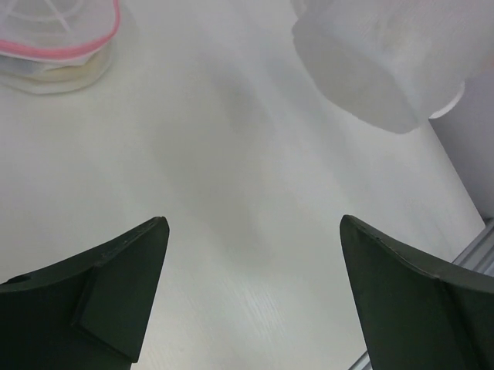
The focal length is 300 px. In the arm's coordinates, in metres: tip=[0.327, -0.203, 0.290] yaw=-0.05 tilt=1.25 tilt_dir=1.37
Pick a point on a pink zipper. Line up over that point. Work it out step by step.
Pink zipper: pixel (12, 48)
Spot straight below the gripper: (168, 266)
Error right in the picture ≈ -0.181 m
Error up in the picture ≈ 0.186 m
Picture right, in the arm's axes = (cos(yaw), sin(yaw)) = (cos(-0.05), sin(-0.05)) = (0.999, -0.050)
Picture up, in the arm's axes = (-sin(yaw), cos(yaw)) = (0.050, 0.999)
Move = error right · picture right + error up · picture up = -0.181 · (0.999, -0.050) + 0.186 · (0.050, 0.999) = (-0.172, 0.195) m
New position = tip + move = (0.327, -0.203) + (-0.172, 0.195) = (0.155, -0.008) m
Distance to move = √((-0.172)² + 0.195²) = 0.260 m
Lined up before moving (within 0.02 m)? 0.260 ≥ 0.02, so no
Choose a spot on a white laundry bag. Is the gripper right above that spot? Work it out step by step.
White laundry bag: pixel (391, 61)
Spot straight below the gripper: (168, 266)
Error right in the picture ≈ 0.112 m
Error up in the picture ≈ 0.136 m
Picture right, in the arm's axes = (cos(yaw), sin(yaw)) = (cos(-0.05), sin(-0.05)) = (0.999, -0.050)
Picture up, in the arm's axes = (-sin(yaw), cos(yaw)) = (0.050, 0.999)
Move = error right · picture right + error up · picture up = 0.112 · (0.999, -0.050) + 0.136 · (0.050, 0.999) = (0.119, 0.130) m
New position = tip + move = (0.327, -0.203) + (0.119, 0.130) = (0.446, -0.073) m
Distance to move = √(0.119² + 0.130²) = 0.176 m
Lined up (within 0.02 m)? 0.176 ≥ 0.02, so no
